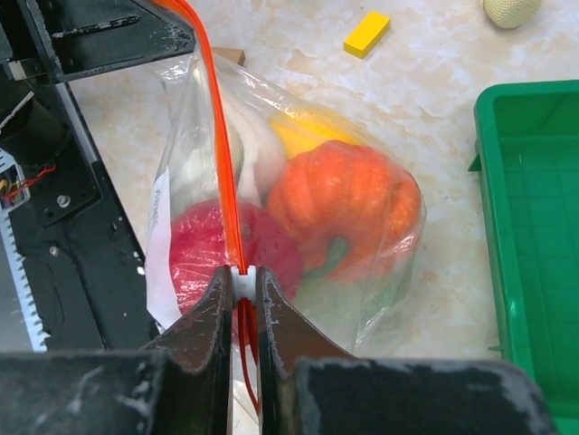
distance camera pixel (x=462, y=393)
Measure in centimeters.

3.3 cm.

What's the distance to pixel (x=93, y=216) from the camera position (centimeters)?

39.3 cm.

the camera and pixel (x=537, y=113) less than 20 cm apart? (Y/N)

N.

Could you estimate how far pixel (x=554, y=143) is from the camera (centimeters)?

35.8 cm.

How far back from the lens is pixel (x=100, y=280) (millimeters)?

366 mm.

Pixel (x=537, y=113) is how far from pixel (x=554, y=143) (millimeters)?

44 mm.

